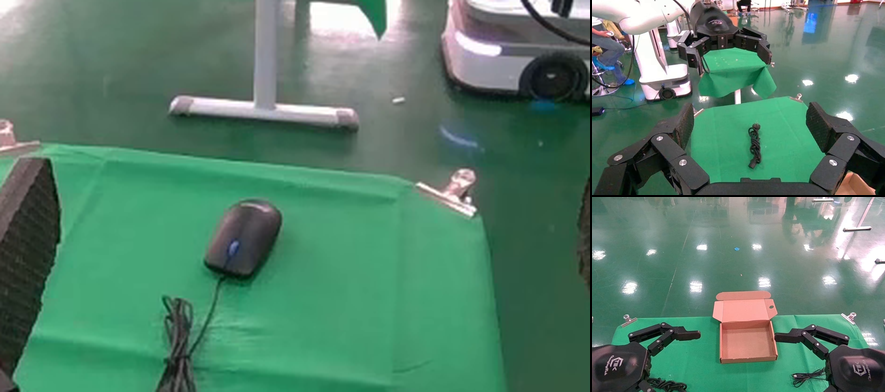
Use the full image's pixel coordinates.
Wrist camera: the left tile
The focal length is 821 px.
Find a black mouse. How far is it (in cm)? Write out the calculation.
Pixel: (243, 235)
Opposite edges: (217, 225), (271, 252)
Size in pixels = sqrt((271 - 217)^2 + (252 - 225)^2) = 60 px
Real size: about 6.0 cm
Depth = focal length * real size / size in pixels = 821 * 6.0 / 60 = 82.1 cm
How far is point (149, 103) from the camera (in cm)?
234.7
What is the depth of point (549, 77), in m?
2.324
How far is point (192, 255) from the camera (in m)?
0.813
